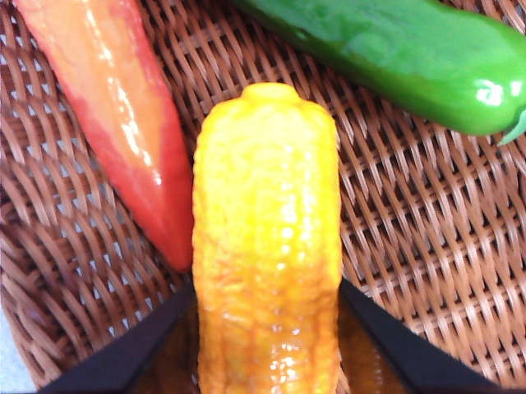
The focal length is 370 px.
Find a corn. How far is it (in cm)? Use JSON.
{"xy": [267, 247], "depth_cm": 9.2}
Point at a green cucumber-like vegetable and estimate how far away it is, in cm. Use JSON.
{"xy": [394, 57], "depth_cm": 11.0}
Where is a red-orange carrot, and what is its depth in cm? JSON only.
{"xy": [124, 123], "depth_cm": 12.1}
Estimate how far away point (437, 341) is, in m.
0.144
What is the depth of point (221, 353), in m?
0.096
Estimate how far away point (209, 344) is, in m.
0.098
